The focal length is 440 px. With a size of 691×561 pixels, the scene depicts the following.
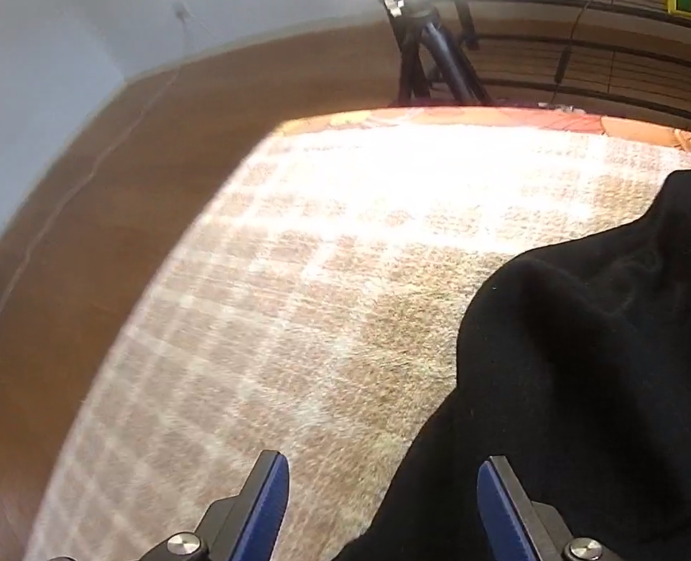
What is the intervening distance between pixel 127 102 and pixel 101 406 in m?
1.922

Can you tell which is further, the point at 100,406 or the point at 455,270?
the point at 100,406

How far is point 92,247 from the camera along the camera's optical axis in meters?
1.081

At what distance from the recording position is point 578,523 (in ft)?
0.387

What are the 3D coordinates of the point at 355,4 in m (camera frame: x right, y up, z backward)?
(0.016, 0.964, -1.321)

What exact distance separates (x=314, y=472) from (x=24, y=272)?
156.7 cm

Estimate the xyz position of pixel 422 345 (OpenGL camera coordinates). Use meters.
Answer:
(0.036, -0.030, -0.203)

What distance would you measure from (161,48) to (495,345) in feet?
7.399

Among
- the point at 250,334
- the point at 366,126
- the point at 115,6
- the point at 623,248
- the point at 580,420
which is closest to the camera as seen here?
the point at 580,420

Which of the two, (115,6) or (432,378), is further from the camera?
(115,6)

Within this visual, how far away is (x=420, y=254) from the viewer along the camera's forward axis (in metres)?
0.233

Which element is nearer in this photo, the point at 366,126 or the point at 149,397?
the point at 149,397

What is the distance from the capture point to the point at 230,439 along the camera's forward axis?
210mm

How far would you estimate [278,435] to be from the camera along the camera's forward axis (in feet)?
0.664

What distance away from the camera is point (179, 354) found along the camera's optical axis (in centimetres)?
25.9

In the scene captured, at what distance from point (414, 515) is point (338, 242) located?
16.0cm

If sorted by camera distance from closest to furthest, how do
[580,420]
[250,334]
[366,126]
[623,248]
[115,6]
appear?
1. [580,420]
2. [623,248]
3. [250,334]
4. [366,126]
5. [115,6]

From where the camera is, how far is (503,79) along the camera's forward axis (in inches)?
31.27

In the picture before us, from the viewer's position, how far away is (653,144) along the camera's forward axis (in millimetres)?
223

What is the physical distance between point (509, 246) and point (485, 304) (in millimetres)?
66

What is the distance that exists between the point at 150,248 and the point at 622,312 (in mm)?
958

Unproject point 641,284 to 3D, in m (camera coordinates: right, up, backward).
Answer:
(0.127, 0.002, -0.161)

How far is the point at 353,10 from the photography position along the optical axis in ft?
4.422
